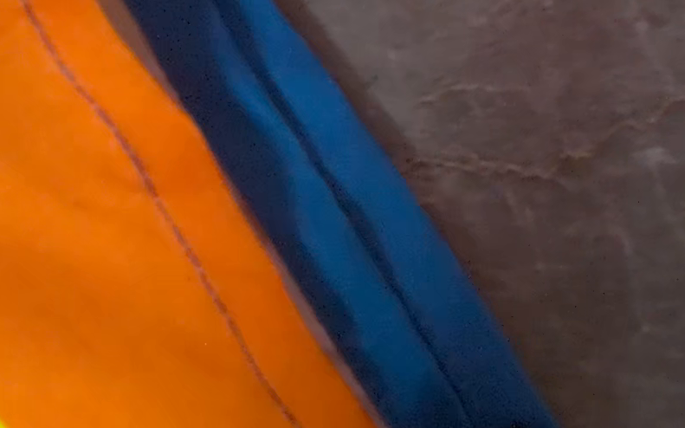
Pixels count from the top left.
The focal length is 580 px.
In camera coordinates, point 257,159 has a depth of 100 mm.
From the lens, point 313,195 is about 99 mm away.
Point 655,98 appears at a camera distance of 95 mm.
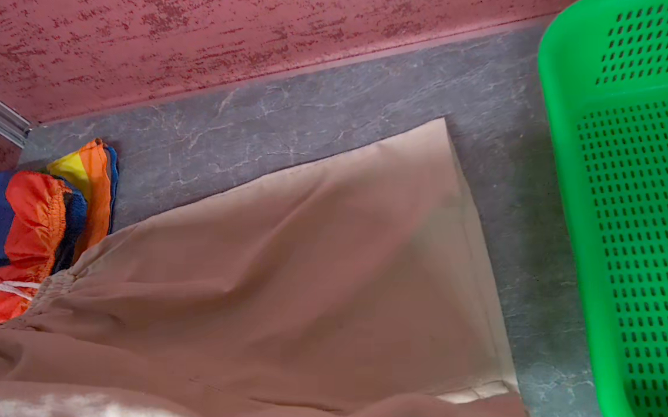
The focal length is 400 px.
In camera coordinates, point 251,162 has a depth of 541 mm.
From the lens, point 541,407 is about 330 mm away.
Point 610,60 appears at a camera distance of 408 mm.
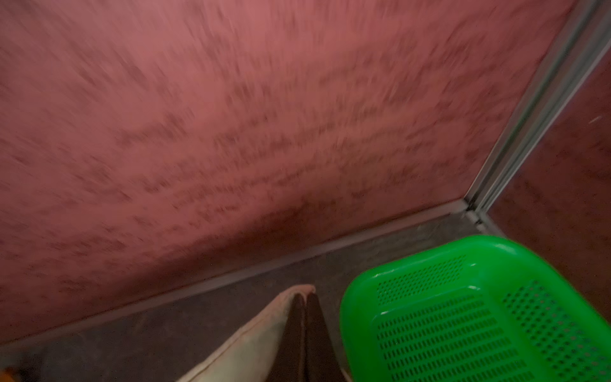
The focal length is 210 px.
In camera coordinates, point 374,246 has a depth of 418 mm.
From the lens, point 277,104 is about 219 mm away.
Point 521,93 appears at a camera distance of 290 mm.
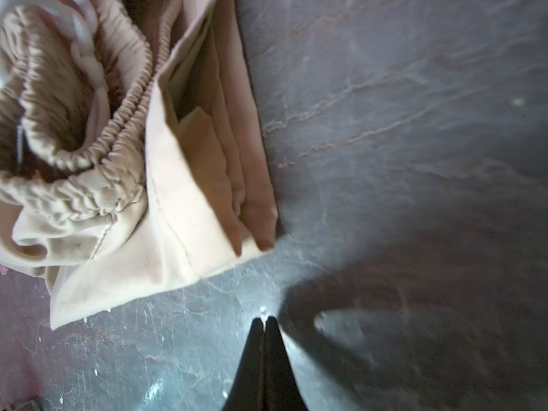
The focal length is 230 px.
In camera coordinates, point 431,250 has a depth of 76 mm.
From the lens, point 2,325 is about 367 mm away.
Point 459,218 appears at a camera distance of 72 mm.
